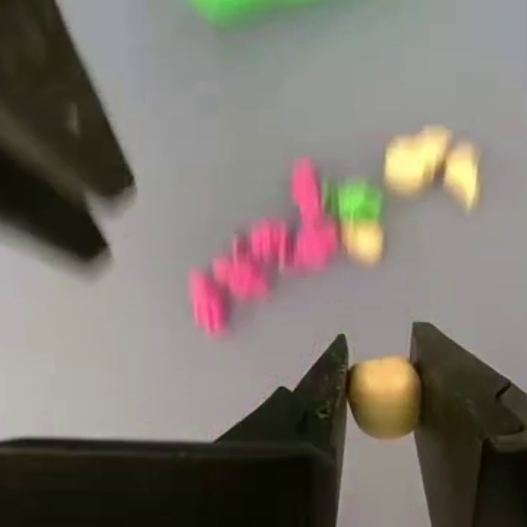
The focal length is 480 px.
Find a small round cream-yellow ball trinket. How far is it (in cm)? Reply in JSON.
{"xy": [384, 395], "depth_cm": 8.9}
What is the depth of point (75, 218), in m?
0.159
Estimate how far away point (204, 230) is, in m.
0.301
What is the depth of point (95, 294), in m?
0.324
